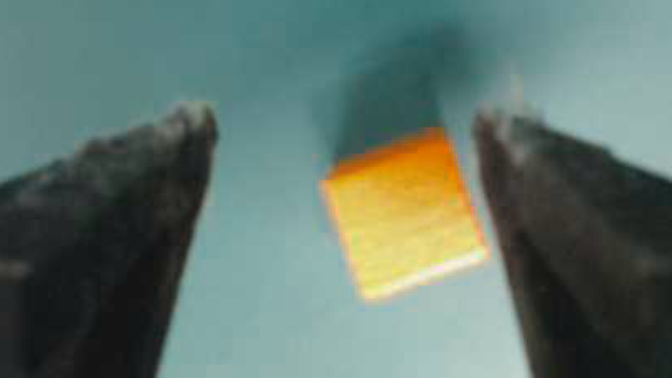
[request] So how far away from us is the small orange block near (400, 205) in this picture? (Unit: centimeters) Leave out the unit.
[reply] 20
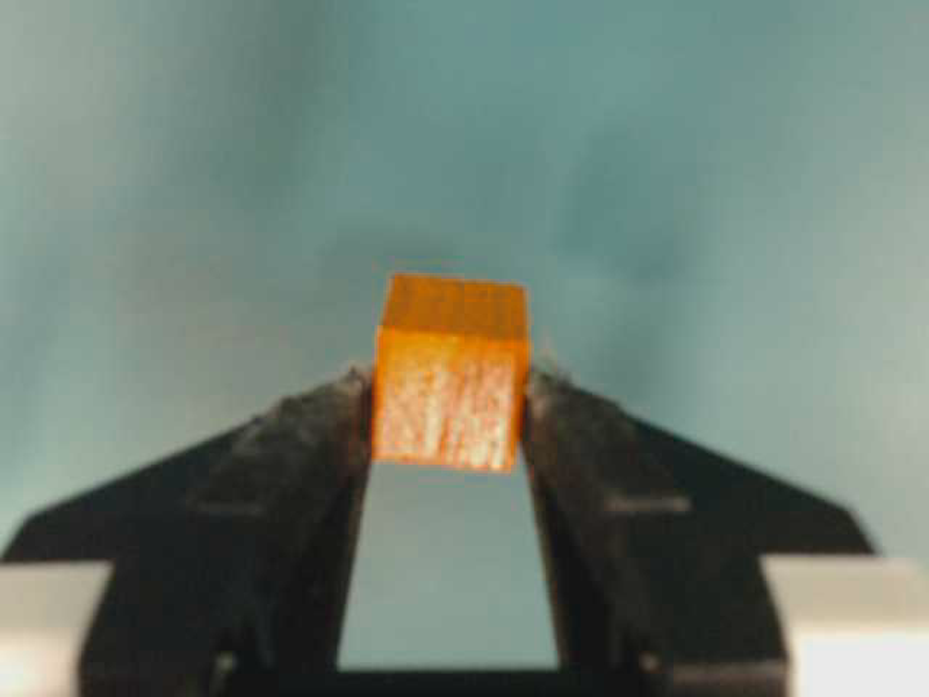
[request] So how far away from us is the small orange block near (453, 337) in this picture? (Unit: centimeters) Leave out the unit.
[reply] 14
